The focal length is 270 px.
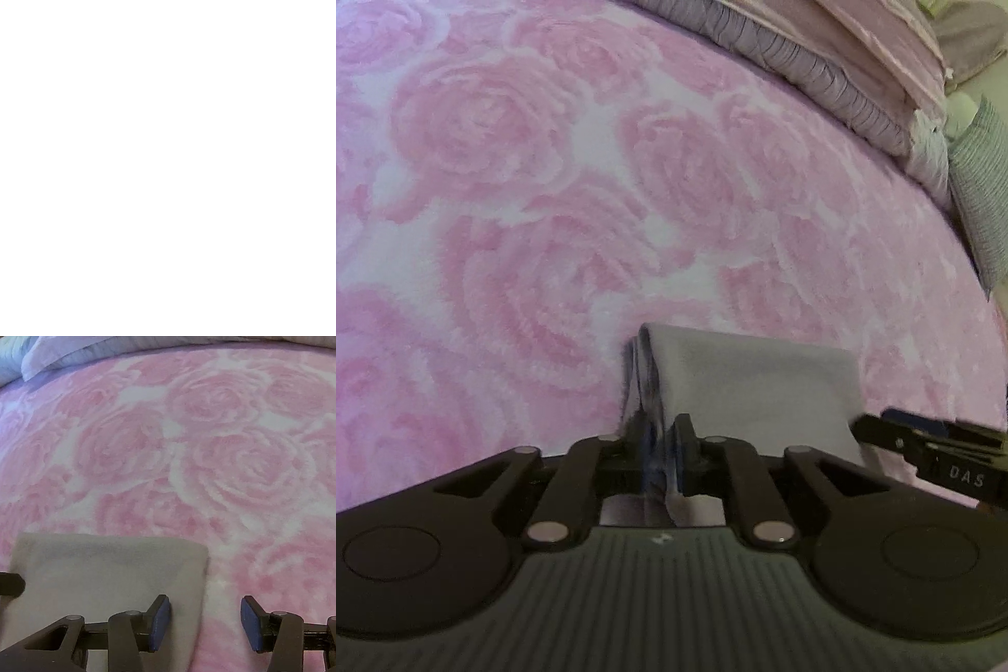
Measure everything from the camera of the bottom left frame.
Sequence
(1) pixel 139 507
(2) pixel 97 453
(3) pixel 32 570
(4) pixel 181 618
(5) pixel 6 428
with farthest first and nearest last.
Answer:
(5) pixel 6 428
(2) pixel 97 453
(1) pixel 139 507
(3) pixel 32 570
(4) pixel 181 618

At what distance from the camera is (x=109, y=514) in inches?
9.27

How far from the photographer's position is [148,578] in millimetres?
161

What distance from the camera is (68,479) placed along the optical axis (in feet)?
0.915

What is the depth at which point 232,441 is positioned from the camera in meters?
0.259

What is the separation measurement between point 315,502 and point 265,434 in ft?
0.317

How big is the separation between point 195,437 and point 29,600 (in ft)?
0.722

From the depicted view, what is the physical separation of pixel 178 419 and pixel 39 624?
0.825 ft

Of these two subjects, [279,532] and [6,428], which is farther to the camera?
[6,428]

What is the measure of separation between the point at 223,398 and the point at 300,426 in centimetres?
10.2

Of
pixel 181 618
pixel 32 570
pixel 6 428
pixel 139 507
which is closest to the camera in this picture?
pixel 181 618

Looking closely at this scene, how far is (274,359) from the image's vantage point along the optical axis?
35.3 centimetres

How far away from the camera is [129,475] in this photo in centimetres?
26.0

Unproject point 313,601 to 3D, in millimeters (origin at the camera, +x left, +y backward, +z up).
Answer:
(-98, -150, -65)

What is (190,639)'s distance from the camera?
0.148 m

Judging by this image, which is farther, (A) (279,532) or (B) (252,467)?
(B) (252,467)

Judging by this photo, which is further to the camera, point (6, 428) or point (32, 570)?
point (6, 428)

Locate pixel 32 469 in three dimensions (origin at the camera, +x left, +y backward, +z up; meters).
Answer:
(0.180, -0.313, 0.049)

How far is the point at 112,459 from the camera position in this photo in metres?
0.281

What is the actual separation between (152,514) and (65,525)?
0.287ft

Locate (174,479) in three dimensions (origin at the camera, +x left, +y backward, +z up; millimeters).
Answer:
(-6, -243, 22)

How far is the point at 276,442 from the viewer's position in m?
0.247

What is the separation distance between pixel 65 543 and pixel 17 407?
0.447 meters
